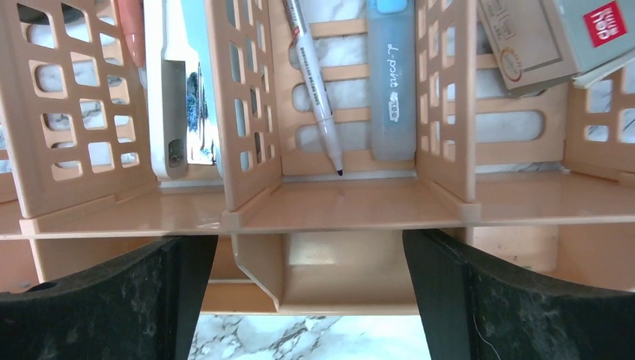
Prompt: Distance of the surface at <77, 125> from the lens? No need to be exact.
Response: Approx. 153 mm.

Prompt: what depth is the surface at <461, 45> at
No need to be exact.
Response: Approx. 110 mm.

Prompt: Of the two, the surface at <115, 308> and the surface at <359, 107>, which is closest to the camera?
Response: The surface at <115, 308>.

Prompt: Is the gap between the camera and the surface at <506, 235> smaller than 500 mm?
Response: Yes.

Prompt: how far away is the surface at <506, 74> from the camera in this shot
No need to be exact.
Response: Approx. 169 mm.

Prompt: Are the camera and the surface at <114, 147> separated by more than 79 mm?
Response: Yes.

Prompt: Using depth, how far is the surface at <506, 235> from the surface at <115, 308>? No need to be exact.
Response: Approx. 197 mm.

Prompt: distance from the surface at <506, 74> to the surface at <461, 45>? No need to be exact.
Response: Approx. 78 mm.

